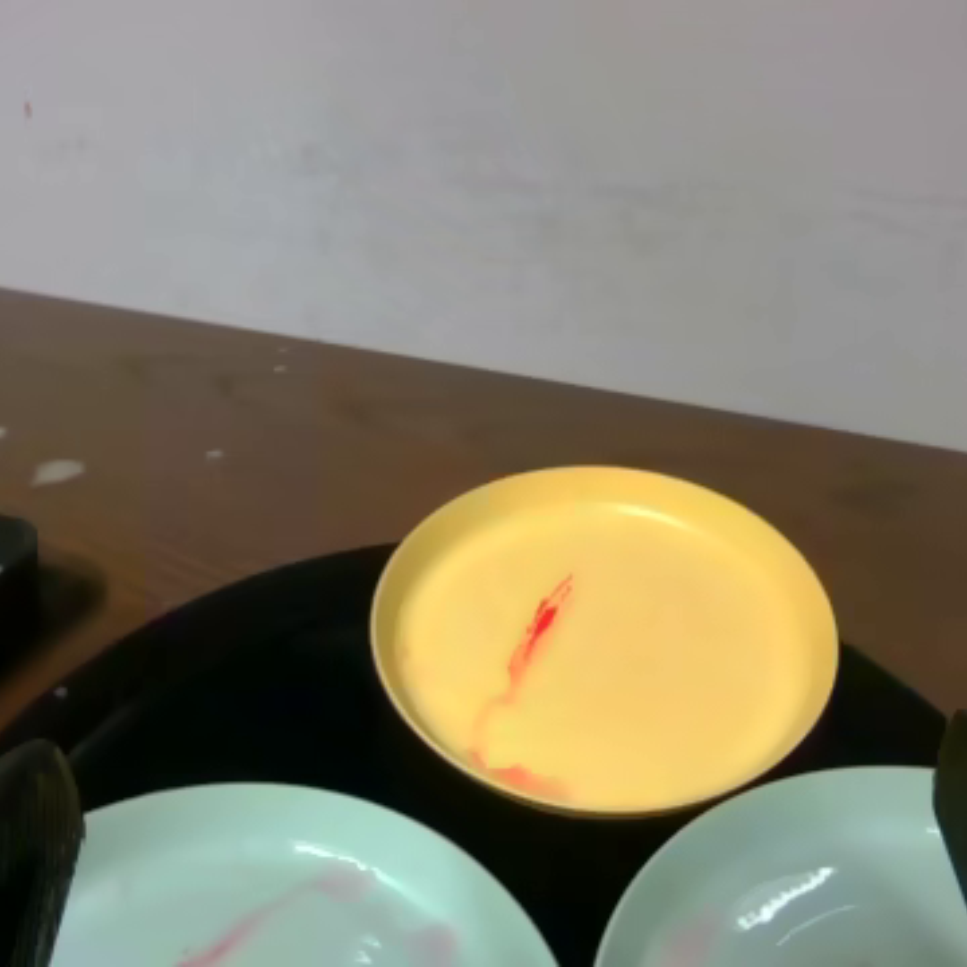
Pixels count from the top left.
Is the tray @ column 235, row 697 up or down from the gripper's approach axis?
down

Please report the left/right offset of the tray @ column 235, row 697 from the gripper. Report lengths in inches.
left: 3.9

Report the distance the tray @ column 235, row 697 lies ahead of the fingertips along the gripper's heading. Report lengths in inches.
8.0

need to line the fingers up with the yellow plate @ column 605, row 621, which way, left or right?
right

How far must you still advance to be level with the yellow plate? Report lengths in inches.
9.2

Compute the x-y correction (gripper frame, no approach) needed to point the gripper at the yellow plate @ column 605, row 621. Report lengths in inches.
right: 2.0, down: 5.2

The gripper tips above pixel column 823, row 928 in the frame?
yes

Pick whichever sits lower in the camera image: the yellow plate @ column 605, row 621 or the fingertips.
the fingertips

